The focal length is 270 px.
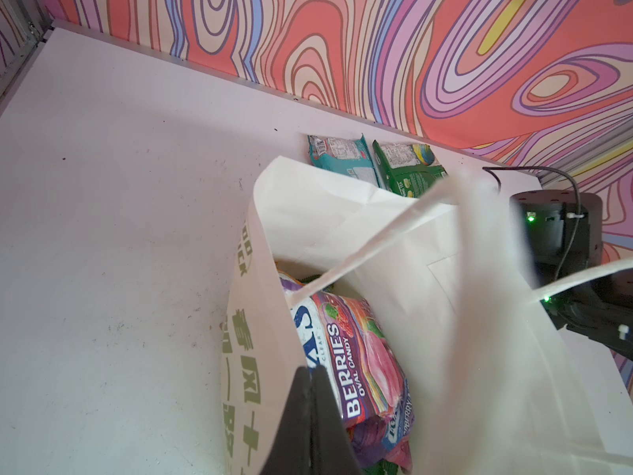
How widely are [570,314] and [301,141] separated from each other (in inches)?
16.99

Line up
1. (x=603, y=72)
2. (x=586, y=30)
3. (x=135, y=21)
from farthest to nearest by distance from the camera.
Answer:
(x=603, y=72) > (x=586, y=30) > (x=135, y=21)

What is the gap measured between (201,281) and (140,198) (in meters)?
0.137

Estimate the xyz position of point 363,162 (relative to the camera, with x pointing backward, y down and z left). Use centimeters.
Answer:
(-49.6, -13.2, -8.7)

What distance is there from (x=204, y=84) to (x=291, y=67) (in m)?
0.169

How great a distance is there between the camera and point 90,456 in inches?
9.63

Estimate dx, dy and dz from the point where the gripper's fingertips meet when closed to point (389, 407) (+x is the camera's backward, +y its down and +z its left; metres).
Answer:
(-0.113, 0.073, -0.060)

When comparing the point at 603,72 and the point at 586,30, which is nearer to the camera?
the point at 586,30

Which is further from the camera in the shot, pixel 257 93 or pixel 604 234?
pixel 604 234

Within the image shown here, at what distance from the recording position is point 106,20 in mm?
423

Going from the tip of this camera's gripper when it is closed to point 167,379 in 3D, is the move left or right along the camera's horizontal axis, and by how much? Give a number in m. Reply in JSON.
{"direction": "left", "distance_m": 0.161}

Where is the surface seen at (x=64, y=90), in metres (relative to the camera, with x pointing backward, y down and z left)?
(-0.361, -0.199, 0.362)

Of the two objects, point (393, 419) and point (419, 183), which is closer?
point (393, 419)

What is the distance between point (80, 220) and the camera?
1.021 feet

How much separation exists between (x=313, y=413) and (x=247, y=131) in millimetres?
458

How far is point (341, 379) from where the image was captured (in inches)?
7.50

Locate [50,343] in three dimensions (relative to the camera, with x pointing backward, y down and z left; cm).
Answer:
(-26.1, 10.2, 27.4)

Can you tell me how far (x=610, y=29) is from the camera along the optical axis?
48.5 cm

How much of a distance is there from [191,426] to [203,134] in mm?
376

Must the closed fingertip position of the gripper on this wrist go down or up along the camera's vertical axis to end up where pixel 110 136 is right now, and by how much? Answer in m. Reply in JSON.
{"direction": "up", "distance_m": 0.184}

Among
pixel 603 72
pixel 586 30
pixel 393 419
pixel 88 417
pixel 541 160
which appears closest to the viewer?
pixel 393 419

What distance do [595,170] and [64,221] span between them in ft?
3.674

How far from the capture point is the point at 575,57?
52.8 cm

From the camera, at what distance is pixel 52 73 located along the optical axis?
363 mm

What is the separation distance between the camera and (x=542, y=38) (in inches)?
19.47

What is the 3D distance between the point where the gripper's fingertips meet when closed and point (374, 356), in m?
0.137

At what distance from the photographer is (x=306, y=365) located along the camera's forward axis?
3.61 inches
